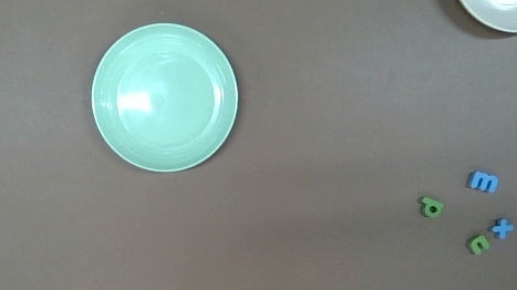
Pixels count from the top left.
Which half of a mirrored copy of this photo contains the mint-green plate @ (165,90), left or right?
right
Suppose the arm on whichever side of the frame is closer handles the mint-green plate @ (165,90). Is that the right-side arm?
no
